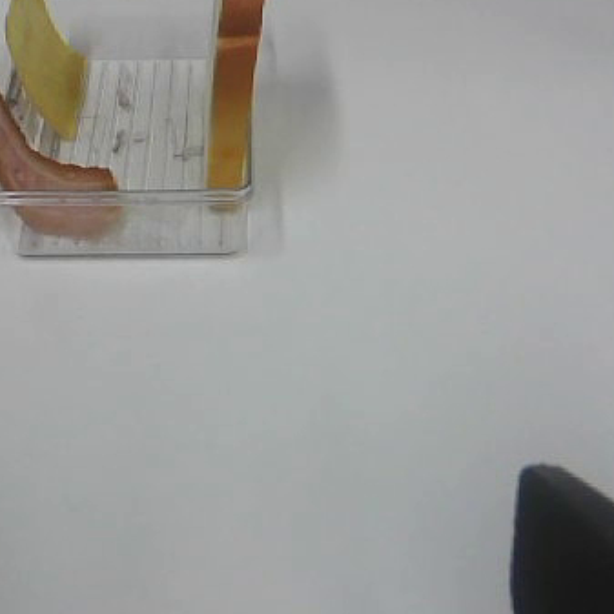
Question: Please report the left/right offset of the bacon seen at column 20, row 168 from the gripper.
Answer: 9.8 cm left

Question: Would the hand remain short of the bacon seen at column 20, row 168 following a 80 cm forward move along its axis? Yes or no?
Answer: no

